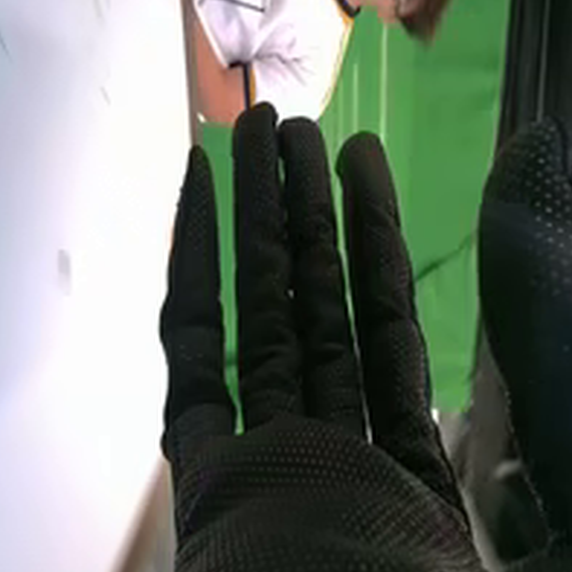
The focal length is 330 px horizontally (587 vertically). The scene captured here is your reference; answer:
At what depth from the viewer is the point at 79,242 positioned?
0.23m

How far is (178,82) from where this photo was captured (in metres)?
0.41

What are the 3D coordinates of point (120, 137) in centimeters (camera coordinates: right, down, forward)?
(-13.7, -6.9, 27.8)

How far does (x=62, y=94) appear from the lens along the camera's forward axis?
0.21 meters

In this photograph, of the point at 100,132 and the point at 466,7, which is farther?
the point at 466,7

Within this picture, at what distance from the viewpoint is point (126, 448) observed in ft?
0.88

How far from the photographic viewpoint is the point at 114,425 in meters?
0.26

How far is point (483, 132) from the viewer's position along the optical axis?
4.073ft

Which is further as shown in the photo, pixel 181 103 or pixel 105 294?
pixel 181 103

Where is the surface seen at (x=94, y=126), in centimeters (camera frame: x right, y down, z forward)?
(-14.0, -6.6, 24.6)

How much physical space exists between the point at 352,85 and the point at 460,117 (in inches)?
16.73

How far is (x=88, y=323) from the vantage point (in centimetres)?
23.1

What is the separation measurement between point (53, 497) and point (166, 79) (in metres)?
0.27

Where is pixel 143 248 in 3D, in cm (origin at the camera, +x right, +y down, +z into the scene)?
(-13.1, -2.0, 30.9)

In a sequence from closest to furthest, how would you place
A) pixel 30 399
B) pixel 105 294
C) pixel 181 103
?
pixel 30 399
pixel 105 294
pixel 181 103

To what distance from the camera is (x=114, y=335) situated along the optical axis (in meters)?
0.26

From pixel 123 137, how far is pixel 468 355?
148.6cm

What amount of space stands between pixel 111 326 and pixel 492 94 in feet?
4.58

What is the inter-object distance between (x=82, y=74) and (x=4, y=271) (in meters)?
0.10

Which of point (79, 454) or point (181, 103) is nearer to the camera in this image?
point (79, 454)

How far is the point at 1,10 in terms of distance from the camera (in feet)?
0.58

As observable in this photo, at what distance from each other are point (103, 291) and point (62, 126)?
69mm

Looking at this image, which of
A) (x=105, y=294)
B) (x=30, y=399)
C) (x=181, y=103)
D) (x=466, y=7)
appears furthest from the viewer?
(x=466, y=7)
